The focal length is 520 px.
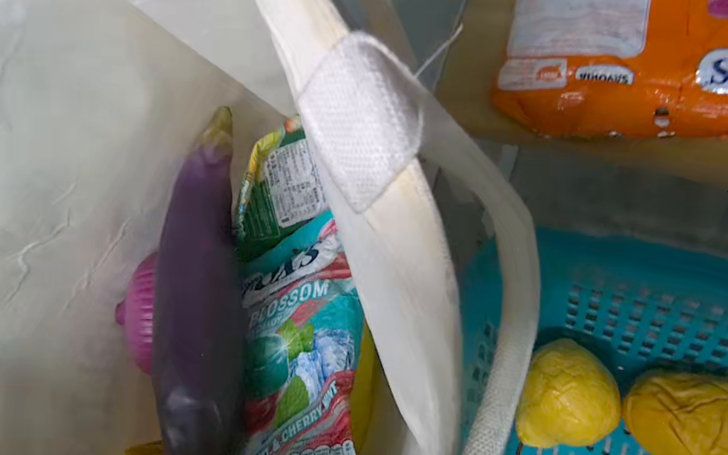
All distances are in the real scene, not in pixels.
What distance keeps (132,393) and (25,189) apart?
5.65 inches

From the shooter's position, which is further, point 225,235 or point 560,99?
point 225,235

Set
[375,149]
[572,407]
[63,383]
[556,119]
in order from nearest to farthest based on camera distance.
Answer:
[375,149] < [556,119] < [572,407] < [63,383]

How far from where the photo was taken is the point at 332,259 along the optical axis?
0.949ft

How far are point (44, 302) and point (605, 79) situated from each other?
304 mm

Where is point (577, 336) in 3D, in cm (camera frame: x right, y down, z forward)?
(13.1, 6.2, 32.4)

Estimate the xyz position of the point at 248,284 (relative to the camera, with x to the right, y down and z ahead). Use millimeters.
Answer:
(-69, 32, 320)

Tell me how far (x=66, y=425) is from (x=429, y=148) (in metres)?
0.284

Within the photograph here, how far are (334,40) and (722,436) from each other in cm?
25.9

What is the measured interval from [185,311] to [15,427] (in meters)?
0.115

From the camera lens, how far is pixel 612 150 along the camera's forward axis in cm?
21.4

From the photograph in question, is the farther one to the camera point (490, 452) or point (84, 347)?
point (84, 347)

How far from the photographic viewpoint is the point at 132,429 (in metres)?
0.340

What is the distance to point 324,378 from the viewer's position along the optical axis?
0.821 feet

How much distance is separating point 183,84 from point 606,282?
25.4cm

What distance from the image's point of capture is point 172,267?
0.279m

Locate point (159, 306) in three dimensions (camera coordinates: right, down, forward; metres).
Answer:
(-0.104, 0.037, 0.271)

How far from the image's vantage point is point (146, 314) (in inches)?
12.06

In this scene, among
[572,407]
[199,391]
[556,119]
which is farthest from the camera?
[572,407]

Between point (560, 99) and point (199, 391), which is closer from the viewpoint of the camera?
point (560, 99)

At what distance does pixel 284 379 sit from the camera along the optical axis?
0.264 m

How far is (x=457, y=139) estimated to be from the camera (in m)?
0.145

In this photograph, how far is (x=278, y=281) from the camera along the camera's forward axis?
0.307 meters
